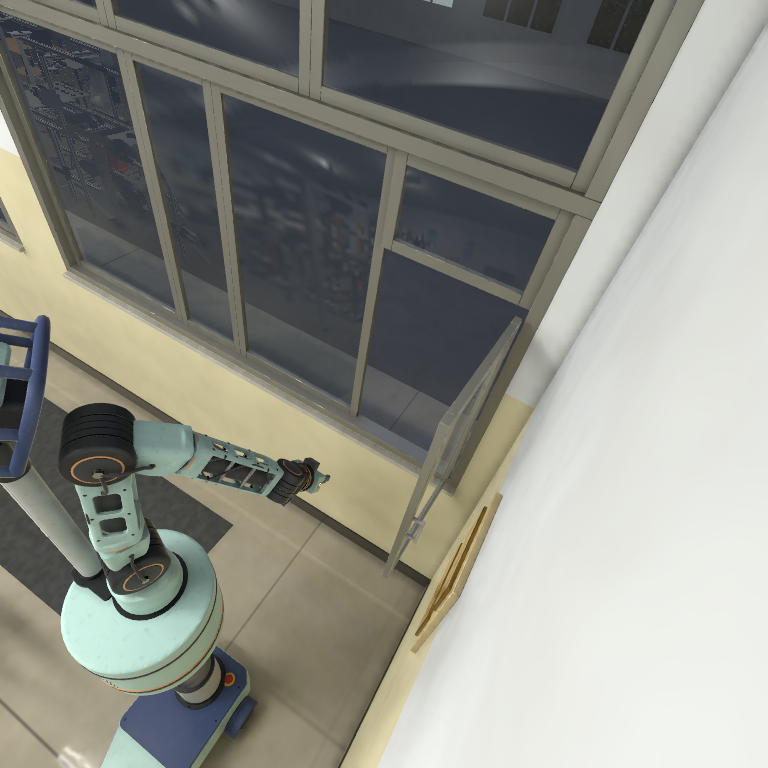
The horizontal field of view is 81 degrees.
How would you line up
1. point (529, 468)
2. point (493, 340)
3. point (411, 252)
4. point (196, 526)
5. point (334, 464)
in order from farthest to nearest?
point (493, 340) > point (196, 526) > point (334, 464) > point (411, 252) > point (529, 468)

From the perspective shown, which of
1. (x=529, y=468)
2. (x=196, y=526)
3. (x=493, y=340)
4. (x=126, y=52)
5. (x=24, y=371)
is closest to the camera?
(x=24, y=371)

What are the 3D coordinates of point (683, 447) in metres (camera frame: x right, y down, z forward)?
(0.152, 0.032, 0.227)

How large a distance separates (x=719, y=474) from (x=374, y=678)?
94.20 inches

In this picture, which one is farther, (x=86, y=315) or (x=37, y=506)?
(x=86, y=315)

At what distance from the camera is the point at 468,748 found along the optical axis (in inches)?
12.59

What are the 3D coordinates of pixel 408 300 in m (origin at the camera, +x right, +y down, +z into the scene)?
(0.237, -0.807, 4.333)

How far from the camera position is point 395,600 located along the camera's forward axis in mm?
2395

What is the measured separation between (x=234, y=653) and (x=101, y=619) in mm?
1284

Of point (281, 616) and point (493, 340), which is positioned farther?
point (493, 340)

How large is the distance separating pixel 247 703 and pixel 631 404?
2.182m

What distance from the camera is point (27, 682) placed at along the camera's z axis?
1.939 meters

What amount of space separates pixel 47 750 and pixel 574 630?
2519 mm

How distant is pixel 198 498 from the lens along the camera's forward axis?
262.4cm

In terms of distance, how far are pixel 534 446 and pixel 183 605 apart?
0.924m

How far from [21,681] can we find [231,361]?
164.0cm

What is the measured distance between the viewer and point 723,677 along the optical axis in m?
0.127

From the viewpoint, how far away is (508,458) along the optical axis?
4.579ft

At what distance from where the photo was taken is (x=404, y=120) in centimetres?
108.3

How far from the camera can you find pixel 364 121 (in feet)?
3.658

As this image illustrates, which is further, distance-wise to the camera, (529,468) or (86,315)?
(86,315)

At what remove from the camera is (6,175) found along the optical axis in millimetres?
2121

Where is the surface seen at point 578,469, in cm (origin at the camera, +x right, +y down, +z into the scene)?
(18.3, 8.1, 42.3)
